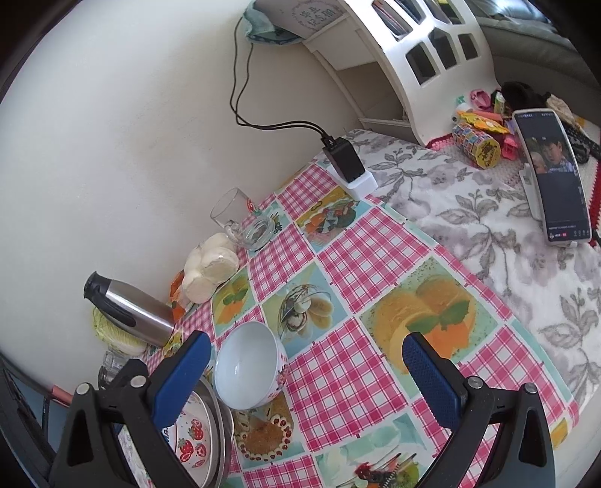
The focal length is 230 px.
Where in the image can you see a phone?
(554,173)

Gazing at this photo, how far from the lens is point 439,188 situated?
277 millimetres

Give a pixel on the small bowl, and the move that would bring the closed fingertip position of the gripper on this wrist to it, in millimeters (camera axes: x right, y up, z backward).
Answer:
(248, 366), offset (-75, -98, -148)

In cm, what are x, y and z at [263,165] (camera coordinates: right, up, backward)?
(-10.6, 26.0, -55.7)

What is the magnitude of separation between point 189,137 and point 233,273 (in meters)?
0.354

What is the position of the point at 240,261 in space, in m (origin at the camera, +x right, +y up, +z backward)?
(-0.139, 0.007, -0.486)

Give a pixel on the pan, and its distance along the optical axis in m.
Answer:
(222,428), 0.201 m

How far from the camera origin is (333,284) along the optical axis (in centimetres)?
30.4

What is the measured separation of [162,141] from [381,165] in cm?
50.4

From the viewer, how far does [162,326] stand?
505mm

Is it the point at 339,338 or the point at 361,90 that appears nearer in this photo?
the point at 339,338

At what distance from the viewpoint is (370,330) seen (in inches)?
9.41

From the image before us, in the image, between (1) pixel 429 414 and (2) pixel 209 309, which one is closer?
(1) pixel 429 414

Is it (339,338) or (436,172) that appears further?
(436,172)

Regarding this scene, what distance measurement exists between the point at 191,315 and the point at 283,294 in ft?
0.951

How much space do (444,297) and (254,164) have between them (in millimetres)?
527

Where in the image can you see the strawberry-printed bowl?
[188, 439]

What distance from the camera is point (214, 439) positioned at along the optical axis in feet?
0.661

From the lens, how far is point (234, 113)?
0.448m

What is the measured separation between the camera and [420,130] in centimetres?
32.3

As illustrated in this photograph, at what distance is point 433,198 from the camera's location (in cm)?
27.5
